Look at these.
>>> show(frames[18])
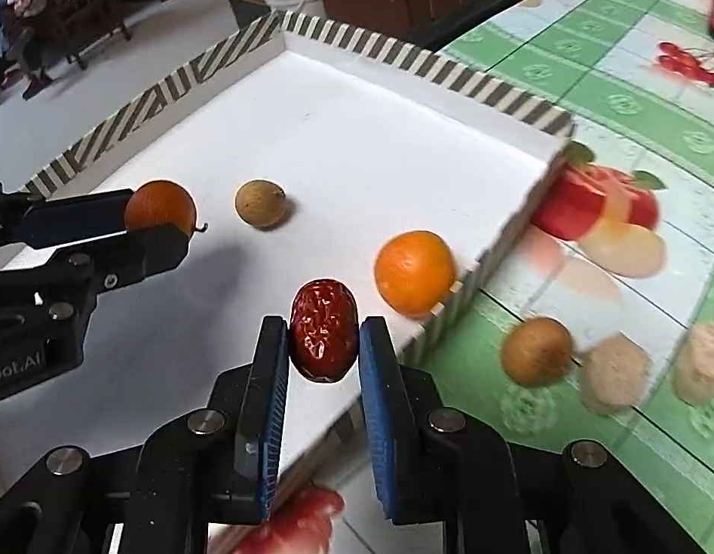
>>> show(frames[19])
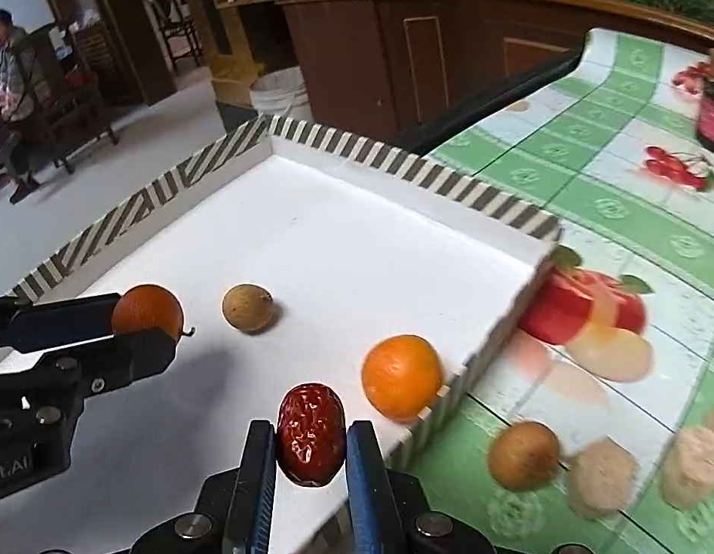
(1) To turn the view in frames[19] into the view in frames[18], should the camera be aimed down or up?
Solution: Down.
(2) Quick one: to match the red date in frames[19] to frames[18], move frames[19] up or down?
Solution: Up.
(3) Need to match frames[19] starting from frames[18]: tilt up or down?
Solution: Up.
